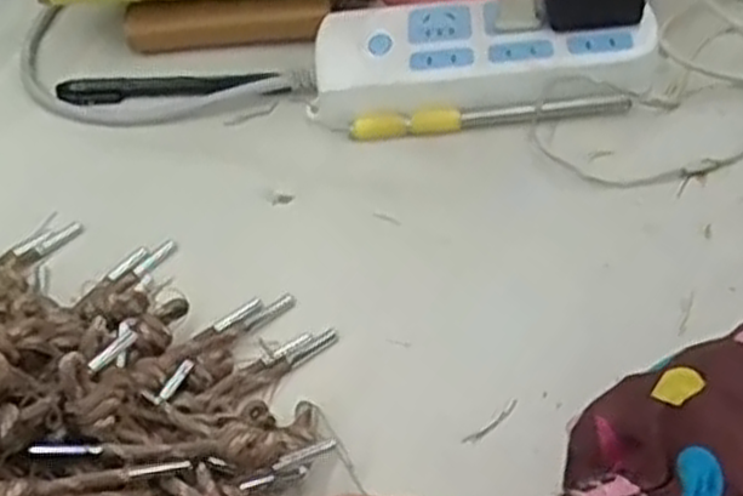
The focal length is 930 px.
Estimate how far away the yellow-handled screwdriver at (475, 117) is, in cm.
49.1
